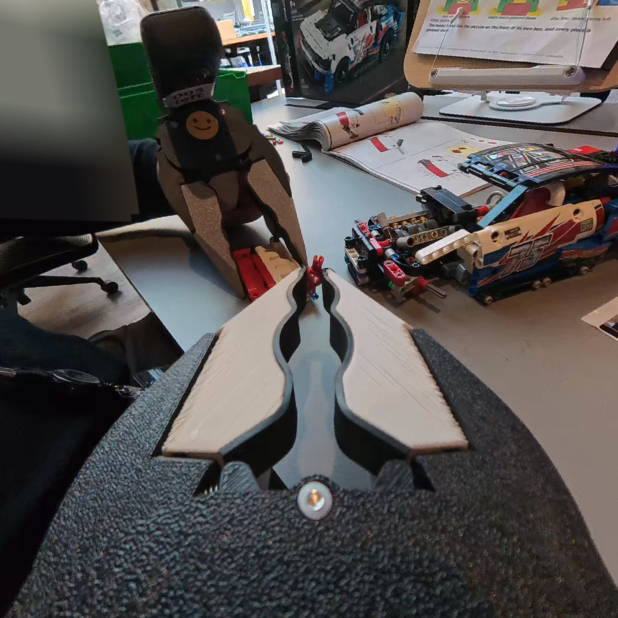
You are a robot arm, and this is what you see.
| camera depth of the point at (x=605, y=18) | 36.5 centimeters |
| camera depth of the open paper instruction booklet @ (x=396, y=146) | 46.1 centimeters |
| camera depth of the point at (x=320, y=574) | 4.4 centimeters |
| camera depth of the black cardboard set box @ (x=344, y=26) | 66.1 centimeters |
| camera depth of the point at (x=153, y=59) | 18.0 centimeters |
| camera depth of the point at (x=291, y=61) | 84.4 centimeters |
